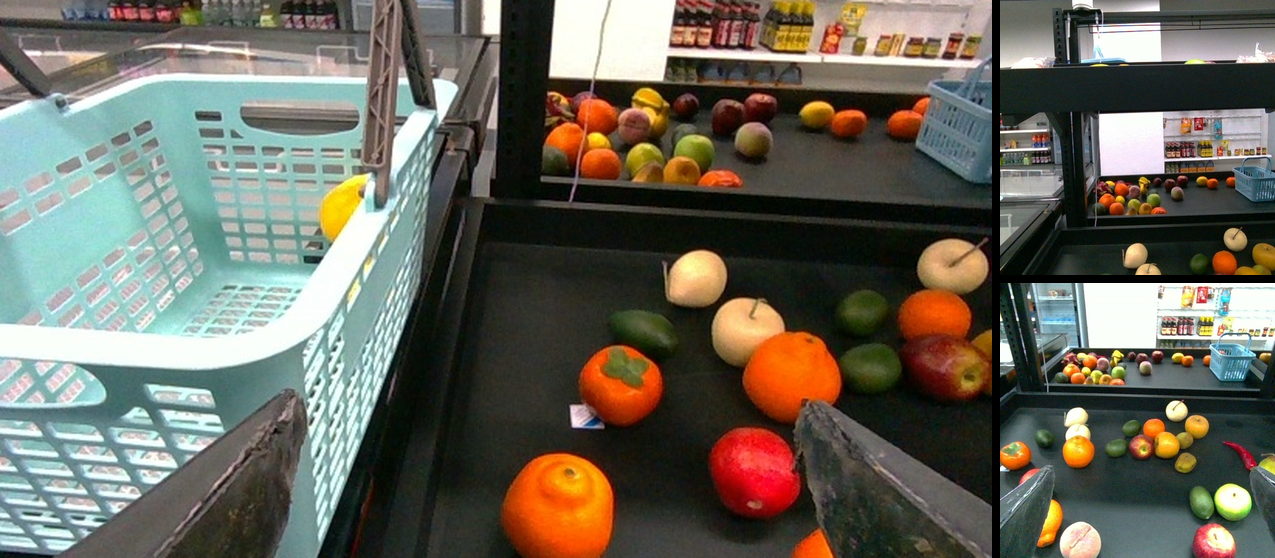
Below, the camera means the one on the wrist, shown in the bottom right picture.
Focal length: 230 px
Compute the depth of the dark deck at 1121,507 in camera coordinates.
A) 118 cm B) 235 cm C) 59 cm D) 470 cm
C
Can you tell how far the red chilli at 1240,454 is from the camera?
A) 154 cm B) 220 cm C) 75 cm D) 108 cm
C
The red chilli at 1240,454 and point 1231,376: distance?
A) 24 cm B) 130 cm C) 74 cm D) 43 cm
C
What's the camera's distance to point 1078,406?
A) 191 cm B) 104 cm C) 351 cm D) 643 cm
B
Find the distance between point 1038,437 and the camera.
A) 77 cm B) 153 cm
A
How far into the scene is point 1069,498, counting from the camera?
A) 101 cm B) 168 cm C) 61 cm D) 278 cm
C
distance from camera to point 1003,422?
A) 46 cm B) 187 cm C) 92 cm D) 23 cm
C
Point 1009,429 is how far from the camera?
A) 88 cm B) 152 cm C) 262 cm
A
